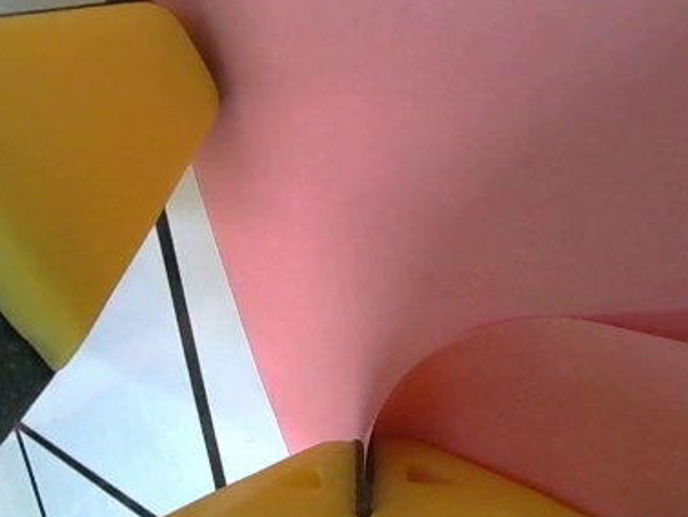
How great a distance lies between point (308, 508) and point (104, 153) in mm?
42

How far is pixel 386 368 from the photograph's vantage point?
3.53 inches

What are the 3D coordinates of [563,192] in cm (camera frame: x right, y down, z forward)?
(2.0, -0.6, 6.5)

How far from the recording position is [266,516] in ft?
0.239

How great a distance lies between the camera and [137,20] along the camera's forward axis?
8.1 centimetres

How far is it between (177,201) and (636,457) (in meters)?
0.072

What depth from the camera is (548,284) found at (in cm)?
6.9

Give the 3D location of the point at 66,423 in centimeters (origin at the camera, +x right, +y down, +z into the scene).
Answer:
(-6.7, 4.0, 17.6)

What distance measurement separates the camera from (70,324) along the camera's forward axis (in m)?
0.071

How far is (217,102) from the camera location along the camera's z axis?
0.295 feet

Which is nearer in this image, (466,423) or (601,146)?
(601,146)

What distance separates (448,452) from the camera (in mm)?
86

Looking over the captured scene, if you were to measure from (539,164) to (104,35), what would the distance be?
0.048 m

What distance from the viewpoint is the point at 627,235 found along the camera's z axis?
6.2cm

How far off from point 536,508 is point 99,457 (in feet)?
0.409

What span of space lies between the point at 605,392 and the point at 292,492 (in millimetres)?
34

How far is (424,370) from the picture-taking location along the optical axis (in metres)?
0.085

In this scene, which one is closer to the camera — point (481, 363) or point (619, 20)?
point (619, 20)

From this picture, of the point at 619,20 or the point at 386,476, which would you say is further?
the point at 386,476

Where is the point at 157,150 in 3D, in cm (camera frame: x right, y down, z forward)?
(-2.1, -1.2, 8.1)

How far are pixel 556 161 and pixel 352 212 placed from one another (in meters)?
0.027
